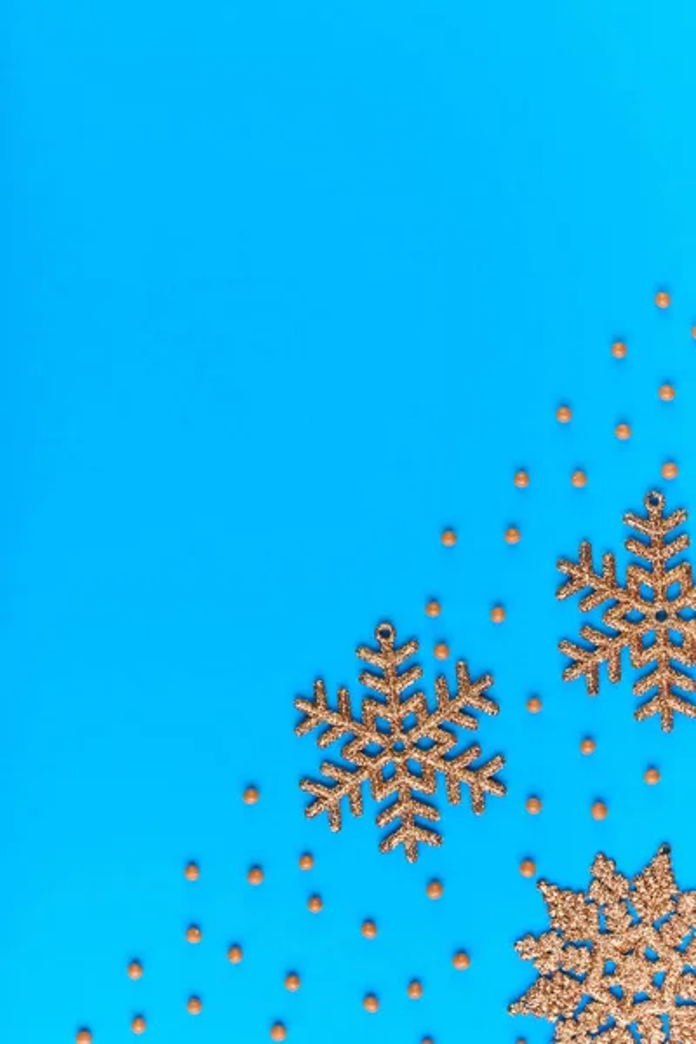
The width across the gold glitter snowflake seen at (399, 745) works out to 3.3 inches.
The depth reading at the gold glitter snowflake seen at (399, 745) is 23.6 inches.
